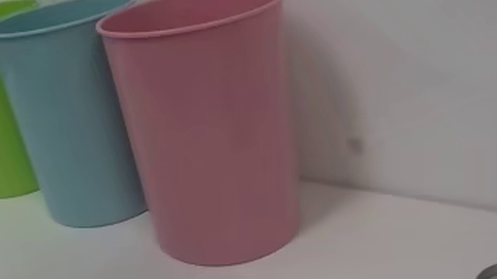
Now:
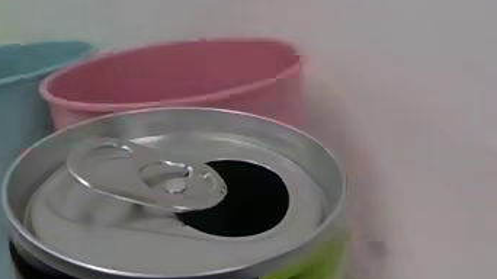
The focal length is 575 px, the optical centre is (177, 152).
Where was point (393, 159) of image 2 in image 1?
[360, 73]
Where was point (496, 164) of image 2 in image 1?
[434, 73]
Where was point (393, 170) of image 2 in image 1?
[361, 82]
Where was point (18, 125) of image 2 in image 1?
[81, 56]
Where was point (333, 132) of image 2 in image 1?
[316, 55]
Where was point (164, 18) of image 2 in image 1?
out of view
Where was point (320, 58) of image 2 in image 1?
out of view
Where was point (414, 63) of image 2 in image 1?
out of view
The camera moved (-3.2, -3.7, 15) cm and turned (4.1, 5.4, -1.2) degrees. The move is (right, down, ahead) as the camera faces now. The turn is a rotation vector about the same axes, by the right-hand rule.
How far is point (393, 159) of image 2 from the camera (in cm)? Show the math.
Match in image 1: (360, 73)
Lens distortion: small
Corrected for the turn = (360, 73) rotated by (-4.1, -5.4, 1.2) degrees = (302, 119)
Shift in x = 302 − 393 = -91 px
Pixels from centre = 302 − 177 = 125 px
Depth = (focal length × move right − pixels from centre × move ahead) ÷ shift = (575 × (-3.2) − 125 × 15) ÷ (-91) = (-1840 − 1875) ÷ (-91) = -3715 ÷ (-91) = 40.8 cm
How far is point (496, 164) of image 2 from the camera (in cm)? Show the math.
Match in image 1: (434, 73)
Lens distortion: small
Corrected for the turn = (434, 73) rotated by (-4.1, -5.4, 1.2) degrees = (371, 121)
Shift in x = 371 − 496 = -125 px
Pixels from centre = 371 − 177 = 194 px
Depth = (focal length × move right − pixels from centre × move ahead) ÷ shift = (575 × (-3.2) − 194 × 15) ÷ (-125) = (-1840 − 2910) ÷ (-125) = -4750 ÷ (-125) = 38.0 cm
